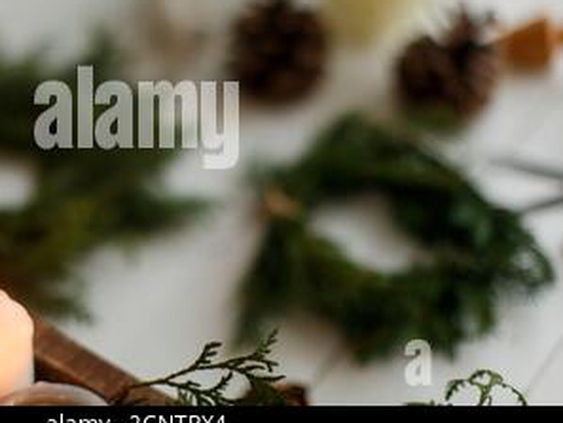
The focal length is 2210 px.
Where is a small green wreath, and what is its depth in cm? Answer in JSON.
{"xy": [421, 211], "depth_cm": 115.5}
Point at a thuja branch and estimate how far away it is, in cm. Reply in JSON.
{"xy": [220, 380], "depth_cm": 89.3}
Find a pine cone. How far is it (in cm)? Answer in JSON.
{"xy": [277, 48], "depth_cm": 122.5}
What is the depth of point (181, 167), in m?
1.200
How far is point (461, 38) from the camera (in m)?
1.216
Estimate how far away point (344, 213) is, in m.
1.172
